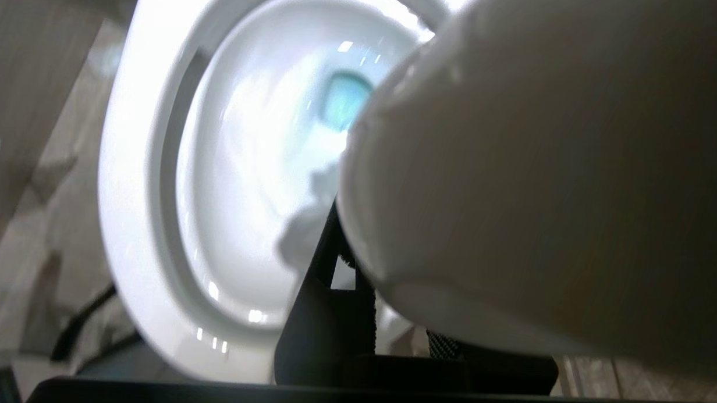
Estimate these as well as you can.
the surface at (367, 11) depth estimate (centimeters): 39.7
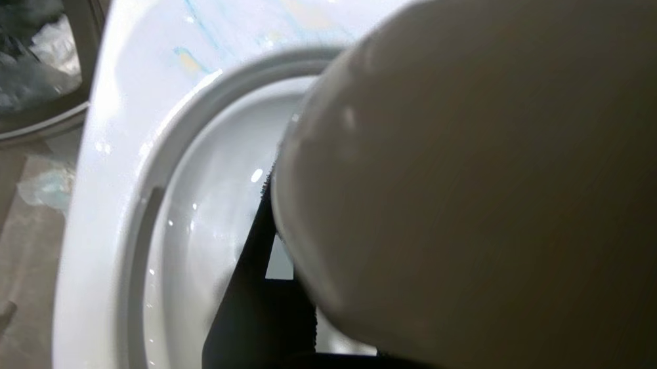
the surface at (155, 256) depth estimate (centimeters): 35.0
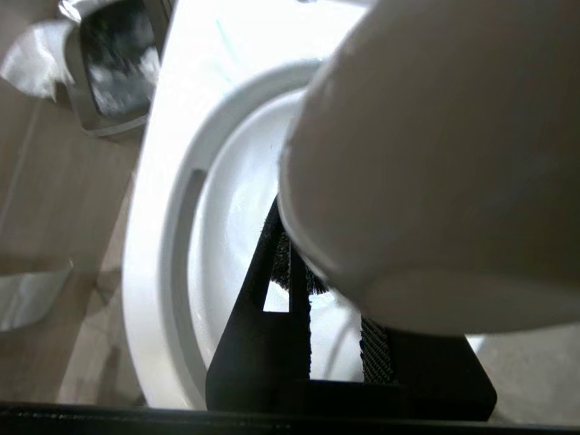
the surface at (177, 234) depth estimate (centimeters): 42.1
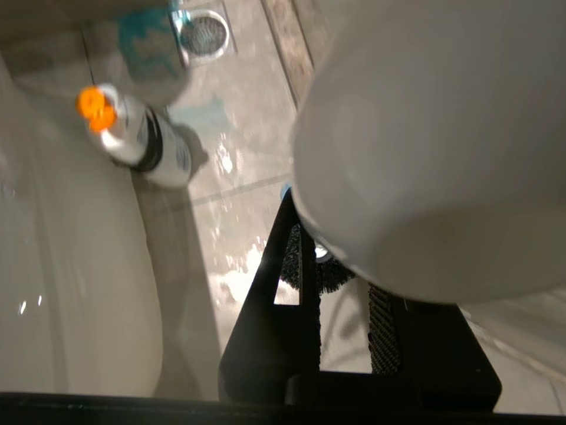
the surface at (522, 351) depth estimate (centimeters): 57.6
